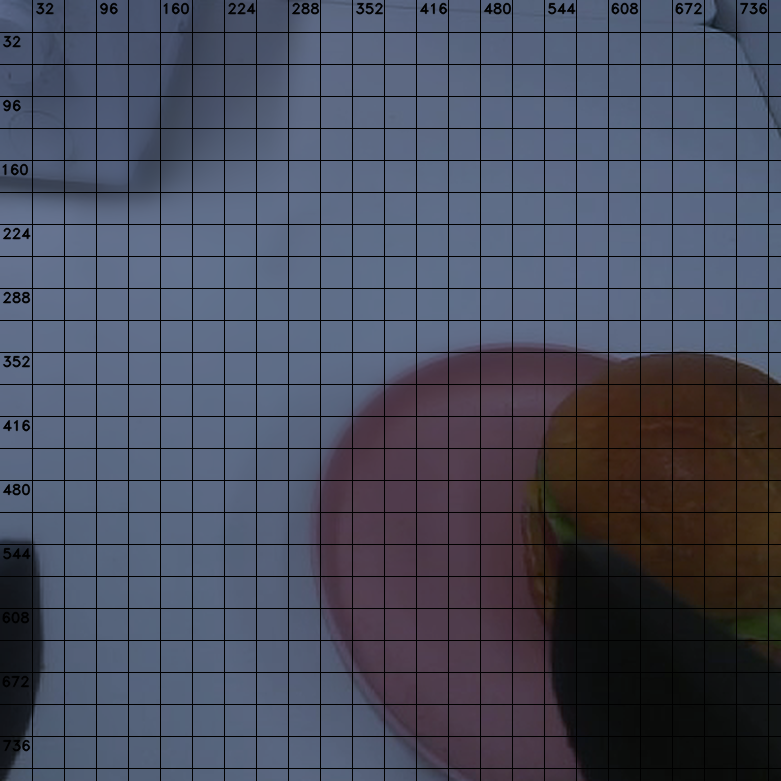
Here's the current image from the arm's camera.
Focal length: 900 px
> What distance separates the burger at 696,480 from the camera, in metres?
Approximately 0.299 meters
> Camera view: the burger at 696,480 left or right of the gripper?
Right
